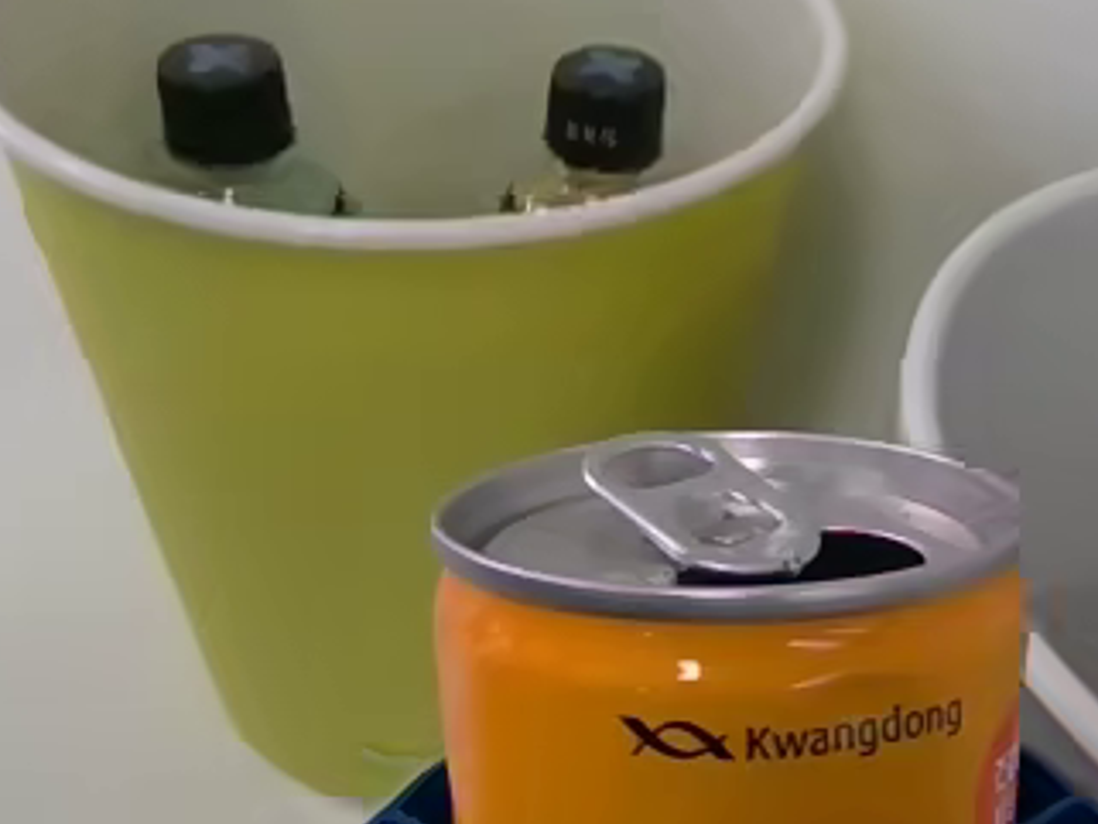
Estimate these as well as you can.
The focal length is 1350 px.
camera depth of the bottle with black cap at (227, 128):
326 millimetres.
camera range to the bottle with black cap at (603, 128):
337 millimetres.
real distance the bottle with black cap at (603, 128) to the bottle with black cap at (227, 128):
91 millimetres.
